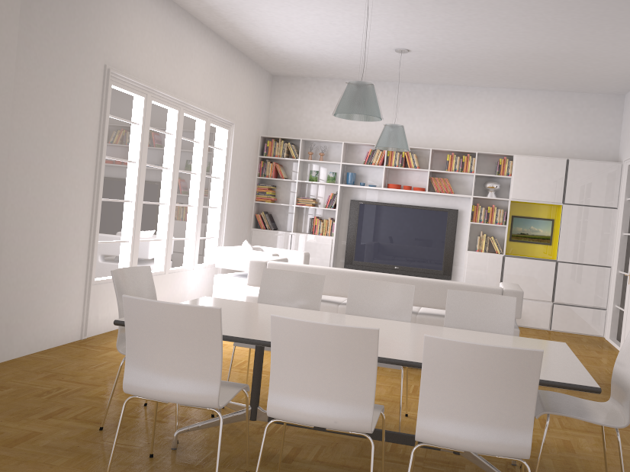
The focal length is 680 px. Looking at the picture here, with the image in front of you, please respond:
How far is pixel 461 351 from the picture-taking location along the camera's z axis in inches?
107

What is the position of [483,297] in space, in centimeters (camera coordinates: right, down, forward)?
(118, 43, 472)

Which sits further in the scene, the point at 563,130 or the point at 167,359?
the point at 563,130

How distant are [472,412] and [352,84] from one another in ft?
12.3

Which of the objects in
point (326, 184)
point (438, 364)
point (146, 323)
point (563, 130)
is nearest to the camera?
point (438, 364)

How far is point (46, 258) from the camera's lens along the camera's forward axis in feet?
18.6

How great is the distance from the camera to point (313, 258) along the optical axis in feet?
34.2

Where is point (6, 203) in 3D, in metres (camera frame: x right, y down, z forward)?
(-2.30, -0.24, 5.12)

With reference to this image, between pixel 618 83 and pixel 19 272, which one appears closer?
pixel 19 272

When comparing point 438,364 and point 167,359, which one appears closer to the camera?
point 438,364

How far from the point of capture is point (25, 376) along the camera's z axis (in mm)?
4937

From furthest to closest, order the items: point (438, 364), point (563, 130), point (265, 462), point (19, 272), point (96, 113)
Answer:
point (563, 130), point (96, 113), point (19, 272), point (265, 462), point (438, 364)

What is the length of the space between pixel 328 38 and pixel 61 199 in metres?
3.98

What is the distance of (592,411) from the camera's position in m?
3.57

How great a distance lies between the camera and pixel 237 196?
32.5ft

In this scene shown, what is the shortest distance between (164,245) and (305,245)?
3.08 meters

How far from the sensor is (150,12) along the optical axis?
22.6 ft

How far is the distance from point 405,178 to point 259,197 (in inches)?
90.9

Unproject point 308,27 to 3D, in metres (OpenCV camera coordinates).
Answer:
(-0.07, -2.42, 7.82)

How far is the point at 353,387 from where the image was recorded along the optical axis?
2900 millimetres

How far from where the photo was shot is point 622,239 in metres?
9.04

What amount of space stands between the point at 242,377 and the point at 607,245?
624cm

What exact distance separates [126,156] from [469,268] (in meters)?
5.31
